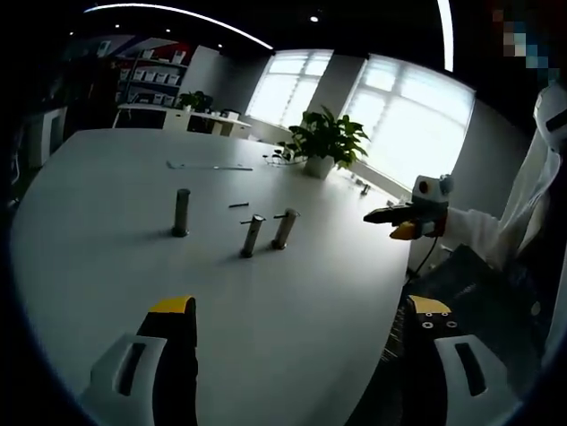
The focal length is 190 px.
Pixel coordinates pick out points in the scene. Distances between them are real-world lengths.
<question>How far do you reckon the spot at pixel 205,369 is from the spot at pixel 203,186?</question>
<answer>Estimated: 37.2 centimetres.</answer>
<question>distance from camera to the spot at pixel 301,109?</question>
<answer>It's 306.6 centimetres away.</answer>
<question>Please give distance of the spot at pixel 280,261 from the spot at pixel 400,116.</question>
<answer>Around 270.2 centimetres, point to point.</answer>
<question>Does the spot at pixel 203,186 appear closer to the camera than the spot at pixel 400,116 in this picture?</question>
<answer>yes</answer>
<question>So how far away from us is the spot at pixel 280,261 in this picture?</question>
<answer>Looks like 28.2 centimetres.</answer>
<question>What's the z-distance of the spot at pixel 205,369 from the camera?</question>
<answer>Estimated at 11.1 centimetres.</answer>
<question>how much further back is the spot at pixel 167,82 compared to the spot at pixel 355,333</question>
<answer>Around 304.3 centimetres, I think.</answer>
